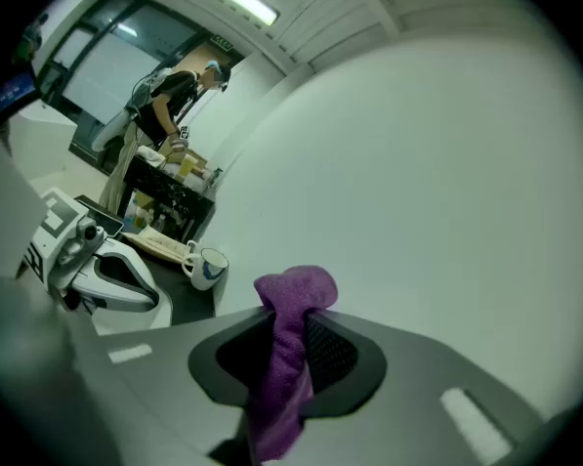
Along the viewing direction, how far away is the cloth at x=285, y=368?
8.3 cm

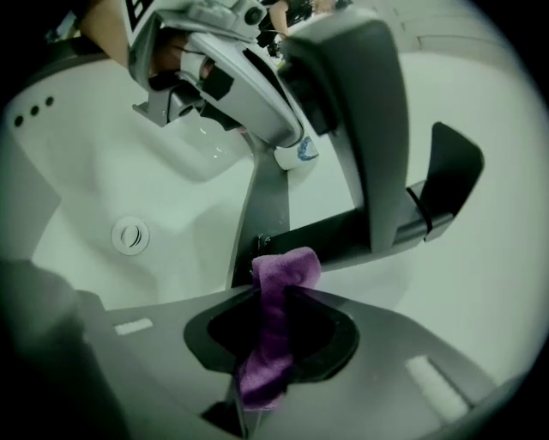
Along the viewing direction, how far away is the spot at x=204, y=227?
20.1 cm

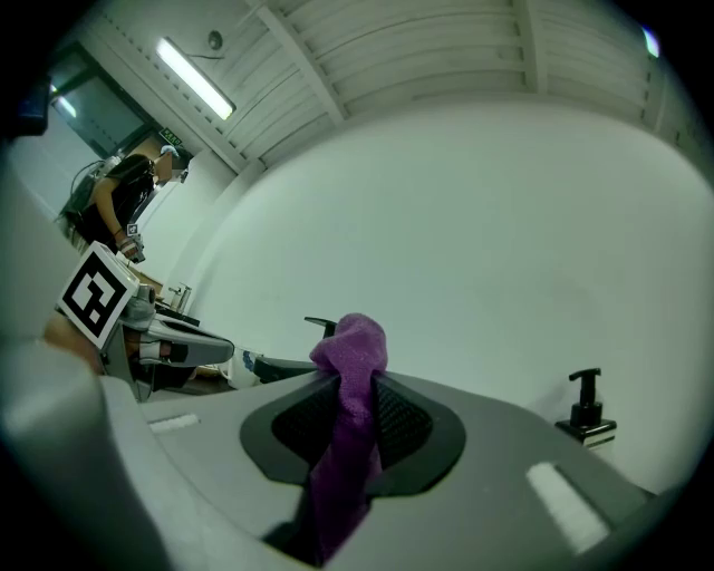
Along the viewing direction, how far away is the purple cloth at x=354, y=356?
10.1 cm

